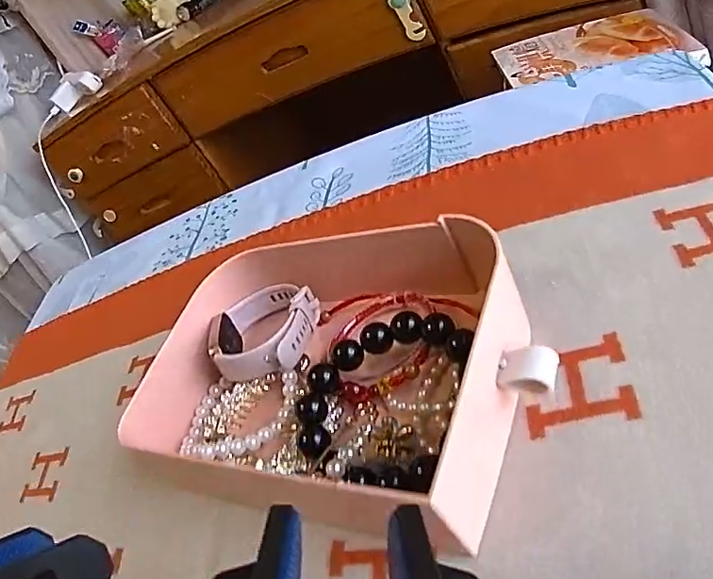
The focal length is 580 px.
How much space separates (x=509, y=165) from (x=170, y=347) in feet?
0.750

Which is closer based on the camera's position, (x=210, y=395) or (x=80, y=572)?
(x=80, y=572)

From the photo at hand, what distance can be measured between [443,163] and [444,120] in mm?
68

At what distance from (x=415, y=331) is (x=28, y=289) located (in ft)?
4.299

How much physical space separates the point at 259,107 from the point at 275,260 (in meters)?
0.766

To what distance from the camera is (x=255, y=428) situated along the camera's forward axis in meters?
0.270

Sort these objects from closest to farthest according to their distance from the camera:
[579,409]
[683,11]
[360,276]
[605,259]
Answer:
[579,409] → [605,259] → [360,276] → [683,11]

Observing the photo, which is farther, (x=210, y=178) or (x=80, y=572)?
(x=210, y=178)

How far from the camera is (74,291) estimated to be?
1.811ft

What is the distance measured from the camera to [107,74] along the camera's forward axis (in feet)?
3.772

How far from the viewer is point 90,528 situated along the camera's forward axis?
0.959ft

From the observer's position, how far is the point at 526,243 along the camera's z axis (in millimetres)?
293

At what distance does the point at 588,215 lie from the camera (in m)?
0.287

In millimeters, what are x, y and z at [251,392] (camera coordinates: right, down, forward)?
(-54, 52, 287)

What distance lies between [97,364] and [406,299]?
265mm

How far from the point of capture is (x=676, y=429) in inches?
7.38

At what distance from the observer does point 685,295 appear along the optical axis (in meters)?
0.225

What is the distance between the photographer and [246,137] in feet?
3.821

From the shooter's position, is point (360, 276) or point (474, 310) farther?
point (360, 276)

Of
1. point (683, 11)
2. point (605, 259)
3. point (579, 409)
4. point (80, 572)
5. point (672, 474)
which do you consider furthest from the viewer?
point (683, 11)

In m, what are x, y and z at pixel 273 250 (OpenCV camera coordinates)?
(-0.045, -0.022, 0.312)

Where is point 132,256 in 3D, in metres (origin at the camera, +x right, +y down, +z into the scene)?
(-0.215, -0.036, 0.529)

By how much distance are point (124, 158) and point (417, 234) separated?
3.288ft
